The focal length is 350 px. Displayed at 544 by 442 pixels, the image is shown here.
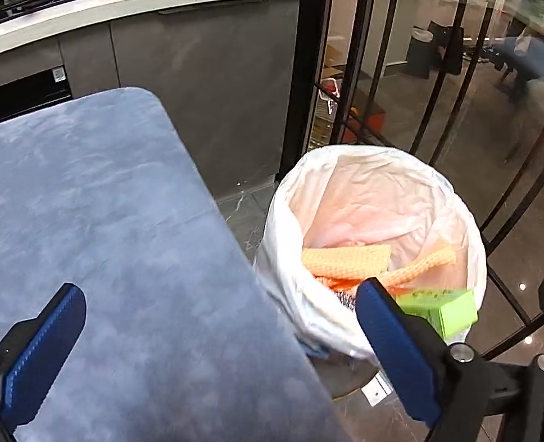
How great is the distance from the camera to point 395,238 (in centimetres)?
48.4

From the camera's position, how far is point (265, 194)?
1.321m

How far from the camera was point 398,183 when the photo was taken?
1.431 feet

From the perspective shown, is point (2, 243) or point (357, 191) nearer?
point (2, 243)

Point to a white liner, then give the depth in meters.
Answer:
(377,178), 0.442 meters

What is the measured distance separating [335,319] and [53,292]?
239 mm

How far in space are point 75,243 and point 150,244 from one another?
0.073 m

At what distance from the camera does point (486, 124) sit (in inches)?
22.67

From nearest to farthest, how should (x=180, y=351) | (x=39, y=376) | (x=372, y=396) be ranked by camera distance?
(x=39, y=376)
(x=180, y=351)
(x=372, y=396)

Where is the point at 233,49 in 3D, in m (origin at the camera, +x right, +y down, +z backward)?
(-0.089, -0.438, -0.809)

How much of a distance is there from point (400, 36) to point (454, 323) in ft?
2.179

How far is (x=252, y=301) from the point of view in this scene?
0.276 meters

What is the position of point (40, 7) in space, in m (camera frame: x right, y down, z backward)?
(-0.502, -0.471, -0.534)

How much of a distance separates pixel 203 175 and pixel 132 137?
72.5cm

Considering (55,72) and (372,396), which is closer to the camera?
(55,72)

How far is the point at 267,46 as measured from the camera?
2.813ft

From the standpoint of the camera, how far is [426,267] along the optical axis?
368 mm

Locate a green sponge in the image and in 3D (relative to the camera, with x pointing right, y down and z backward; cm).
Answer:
[450,310], at (14.5, 7.4, -24.8)

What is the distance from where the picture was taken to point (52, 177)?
325 millimetres
